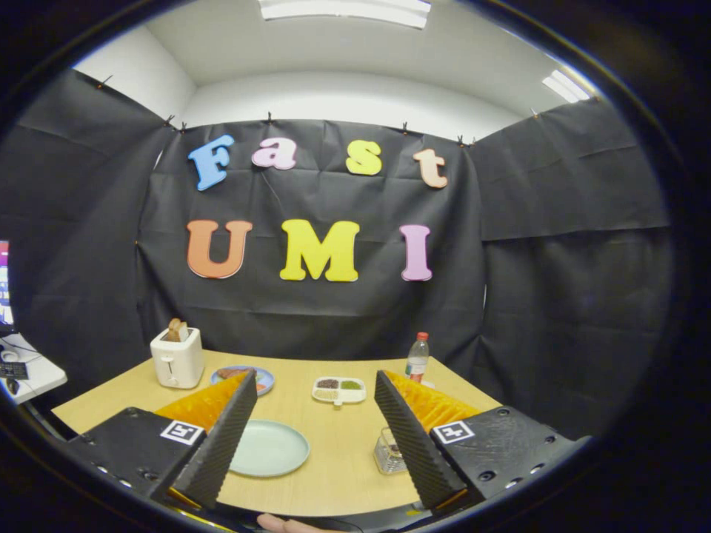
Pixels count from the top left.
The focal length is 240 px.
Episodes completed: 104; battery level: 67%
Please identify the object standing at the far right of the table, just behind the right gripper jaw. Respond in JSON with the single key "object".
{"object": "plastic bottle with a red cap"}
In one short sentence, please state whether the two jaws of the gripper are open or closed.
The two jaws of the gripper are open.
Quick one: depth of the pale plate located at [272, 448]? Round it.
32 centimetres
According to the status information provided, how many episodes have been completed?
104 episodes
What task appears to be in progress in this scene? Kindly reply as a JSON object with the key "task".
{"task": "handling food and tableware on a table with a gripper"}
